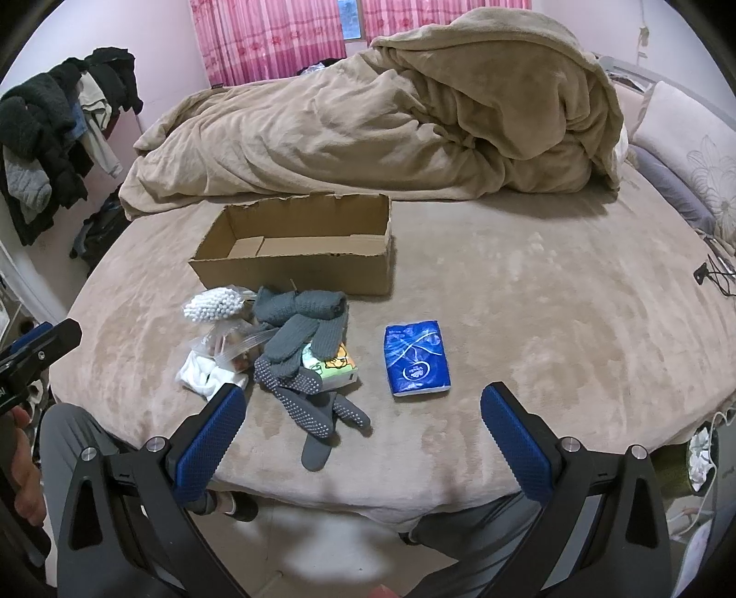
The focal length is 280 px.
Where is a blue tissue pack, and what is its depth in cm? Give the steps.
Position in the image: (417, 368)
Endpoints: (385, 362), (444, 354)
Apparent size = √((444 − 385)² + (362 − 354)²) = 60 px
Actual size ≈ 5.7 cm
Depth = focal length × actual size / apparent size = 280 × 5.7 / 60 = 26.6 cm
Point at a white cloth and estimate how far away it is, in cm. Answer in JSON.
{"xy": [200, 374], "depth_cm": 25.8}
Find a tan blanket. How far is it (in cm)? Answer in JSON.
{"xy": [489, 100], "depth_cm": 32.0}
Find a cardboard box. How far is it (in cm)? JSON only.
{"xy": [325, 241], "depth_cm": 40.0}
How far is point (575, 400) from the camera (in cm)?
22.6
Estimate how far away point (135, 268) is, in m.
0.432
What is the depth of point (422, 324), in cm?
28.4
